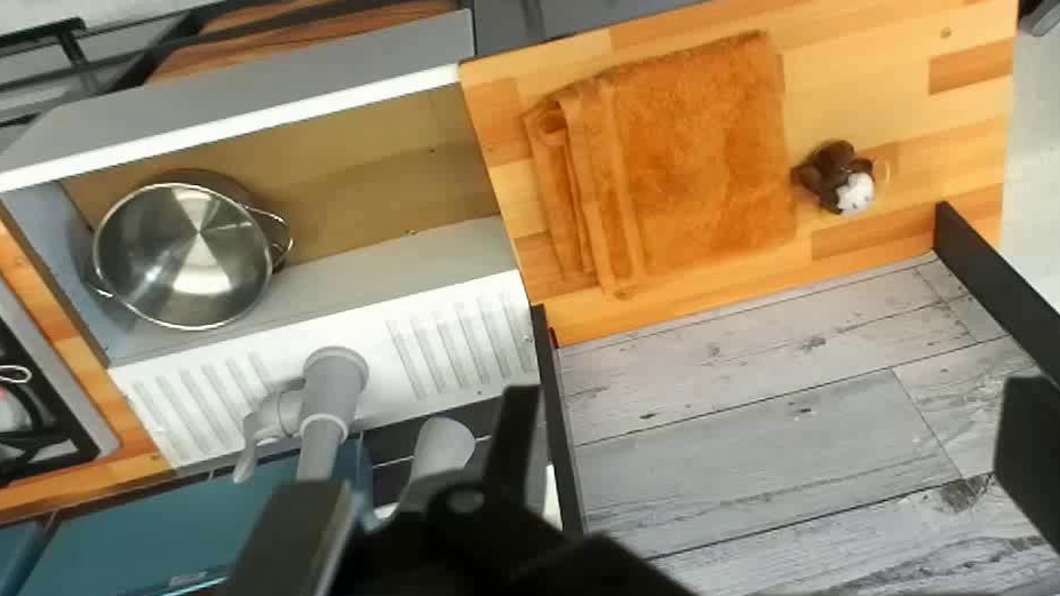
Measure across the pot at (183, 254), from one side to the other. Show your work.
Real size ≈ 11.3 cm
Edges: (158, 326), (210, 189)
Size in the image = √((210 - 158)² + (326 - 189)²) = 147 px
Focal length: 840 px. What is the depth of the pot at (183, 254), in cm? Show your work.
Distance = focal length · real size / size in the image = 840 · 11.3 / 147 = 64.6 cm
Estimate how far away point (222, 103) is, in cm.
59.0
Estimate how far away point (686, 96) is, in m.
0.586
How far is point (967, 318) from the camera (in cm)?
61.5
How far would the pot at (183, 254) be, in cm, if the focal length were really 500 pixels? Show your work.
Distance = focal length · real size / size in the image = 500 · 11.3 / 147 = 38.4 cm
